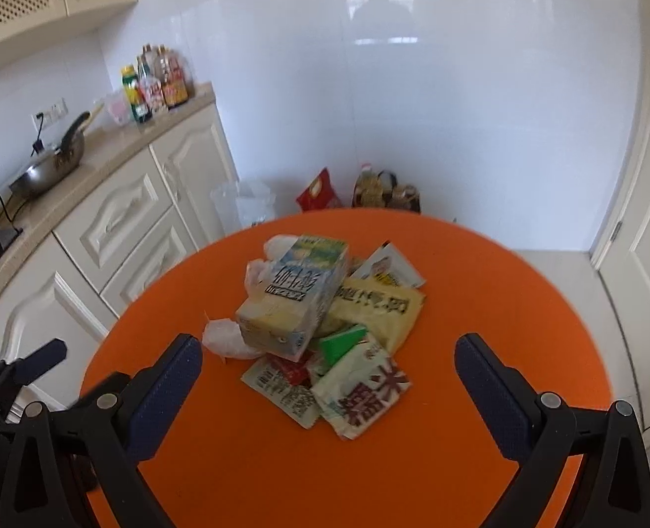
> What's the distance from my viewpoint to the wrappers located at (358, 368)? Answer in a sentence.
The range from the camera to the wrappers located at (358, 368) is 236 millimetres.
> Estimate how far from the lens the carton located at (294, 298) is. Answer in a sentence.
The camera is separated from the carton located at (294, 298) by 240 millimetres.
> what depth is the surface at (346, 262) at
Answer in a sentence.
The camera's distance to the surface at (346, 262) comes out to 299 millimetres.
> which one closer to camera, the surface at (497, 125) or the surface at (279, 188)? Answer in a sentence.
Comparing the surface at (497, 125) with the surface at (279, 188), the nearer to the camera is the surface at (497, 125).
